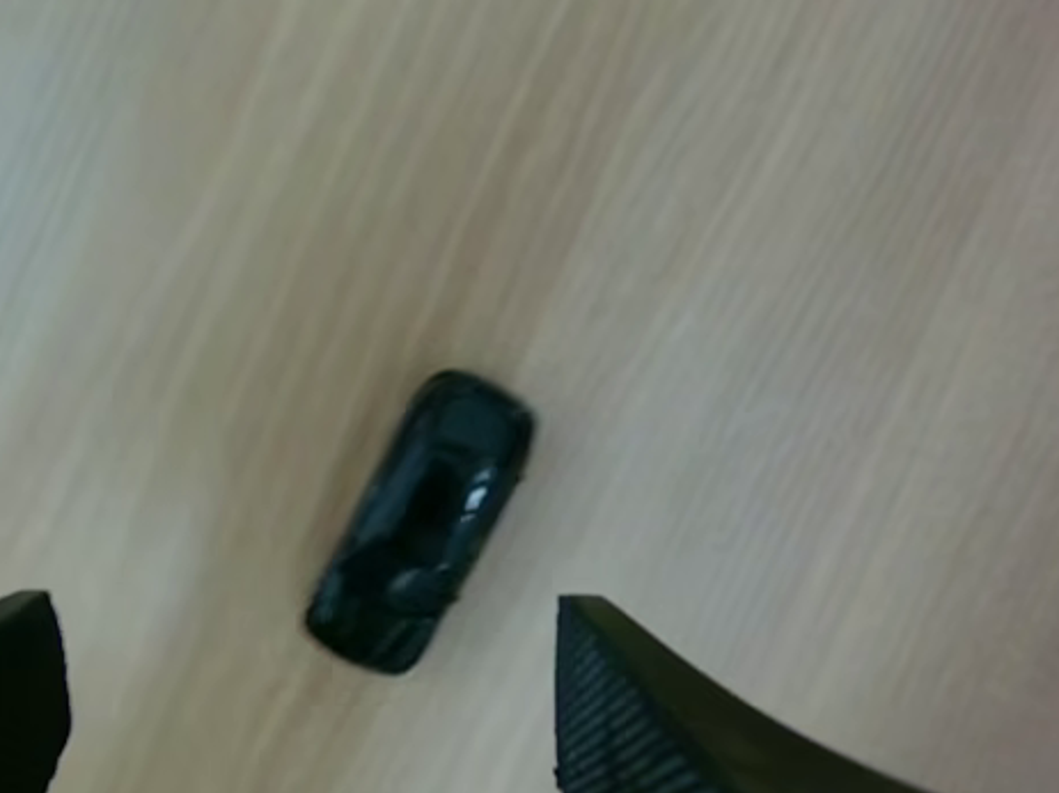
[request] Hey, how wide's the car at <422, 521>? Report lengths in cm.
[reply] I'd put it at 2.7 cm.
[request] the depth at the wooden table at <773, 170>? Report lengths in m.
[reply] The camera is 0.199 m from the wooden table at <773, 170>.
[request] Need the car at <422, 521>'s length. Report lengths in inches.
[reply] Approximately 2.6 in.
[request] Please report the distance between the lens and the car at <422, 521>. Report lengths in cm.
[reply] 18.3 cm.
